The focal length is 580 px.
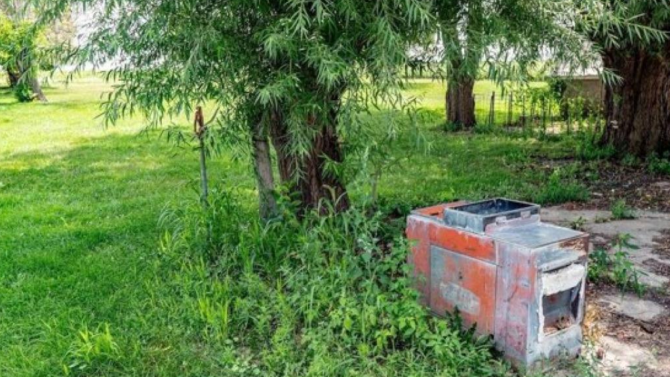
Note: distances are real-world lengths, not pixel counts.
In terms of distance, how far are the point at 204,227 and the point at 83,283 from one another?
2.56 ft

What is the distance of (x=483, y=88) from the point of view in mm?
17814

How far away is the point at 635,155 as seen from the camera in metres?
6.98

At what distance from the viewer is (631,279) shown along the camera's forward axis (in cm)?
333

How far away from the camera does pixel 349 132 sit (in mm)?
2992

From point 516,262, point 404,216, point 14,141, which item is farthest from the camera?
point 14,141

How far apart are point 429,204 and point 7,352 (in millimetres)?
3308

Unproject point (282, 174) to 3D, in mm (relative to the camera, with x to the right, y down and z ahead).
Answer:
(-343, -90, 3773)

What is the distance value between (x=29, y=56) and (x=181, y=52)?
2.83 ft

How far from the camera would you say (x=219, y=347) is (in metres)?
2.64

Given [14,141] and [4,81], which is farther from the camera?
[4,81]

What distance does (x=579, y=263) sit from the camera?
246cm

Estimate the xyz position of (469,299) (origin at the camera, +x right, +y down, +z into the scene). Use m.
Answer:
(0.59, 0.49, 2.55)

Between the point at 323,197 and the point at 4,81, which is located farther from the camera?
the point at 4,81

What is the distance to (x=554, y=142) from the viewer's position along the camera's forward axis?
8831 millimetres

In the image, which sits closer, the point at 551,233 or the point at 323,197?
the point at 551,233

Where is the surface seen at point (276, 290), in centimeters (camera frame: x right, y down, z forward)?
(-30, 52, 297)

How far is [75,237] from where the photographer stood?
4391mm

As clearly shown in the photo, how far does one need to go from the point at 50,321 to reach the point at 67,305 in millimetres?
214

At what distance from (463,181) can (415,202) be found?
3.79 feet

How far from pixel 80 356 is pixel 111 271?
113cm

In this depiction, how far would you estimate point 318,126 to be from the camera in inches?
124

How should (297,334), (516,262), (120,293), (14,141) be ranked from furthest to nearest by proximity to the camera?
(14,141), (120,293), (297,334), (516,262)
